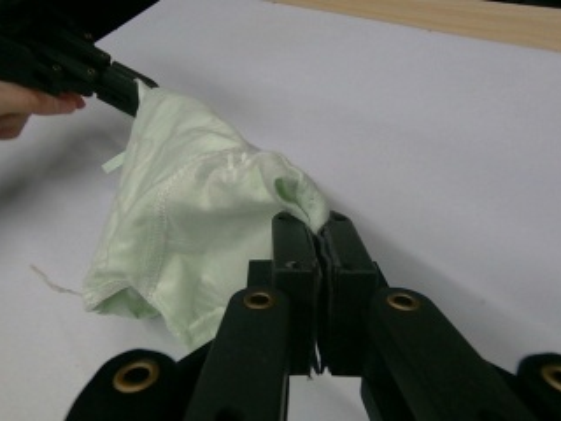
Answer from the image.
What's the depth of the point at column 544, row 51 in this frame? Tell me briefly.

That's 10.9 inches.

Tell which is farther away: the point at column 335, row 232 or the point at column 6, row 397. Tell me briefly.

Farther: the point at column 6, row 397

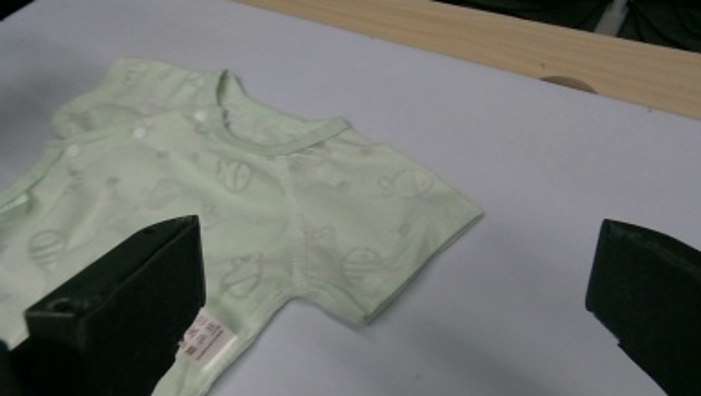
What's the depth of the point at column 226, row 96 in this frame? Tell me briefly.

That's 11.9 inches.

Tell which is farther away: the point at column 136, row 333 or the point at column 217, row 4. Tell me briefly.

Farther: the point at column 217, row 4

